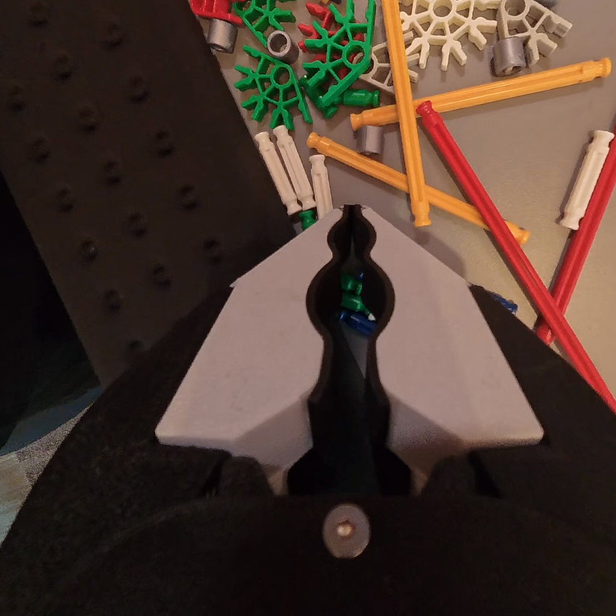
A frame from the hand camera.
camera-nearest of the spot at (557, 439) and the spot at (243, 214)	the spot at (557, 439)
camera-nearest of the spot at (427, 59) and the spot at (261, 455)	the spot at (261, 455)
nearer the camera, the spot at (465, 191) or the spot at (489, 434)	the spot at (489, 434)
d(the spot at (261, 455), the spot at (427, 59))	5in
the spot at (342, 133) depth estimate	6in
